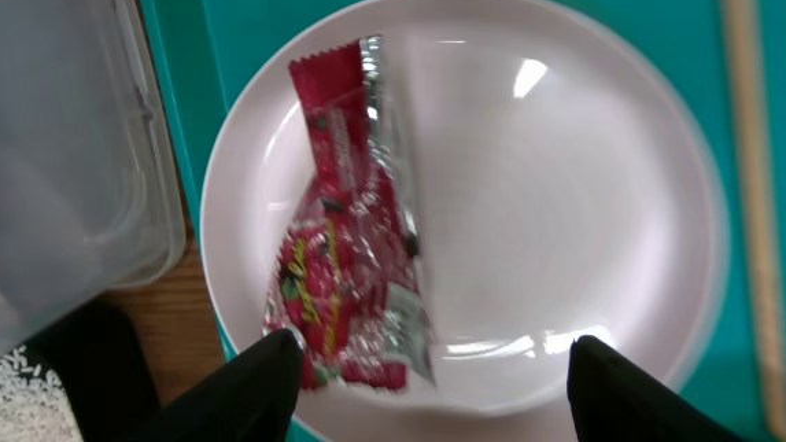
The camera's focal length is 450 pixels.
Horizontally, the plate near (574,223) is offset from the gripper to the right.
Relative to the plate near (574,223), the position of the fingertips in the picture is lower.
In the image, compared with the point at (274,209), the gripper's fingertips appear lower.
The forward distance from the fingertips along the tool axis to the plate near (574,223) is 8.0cm.
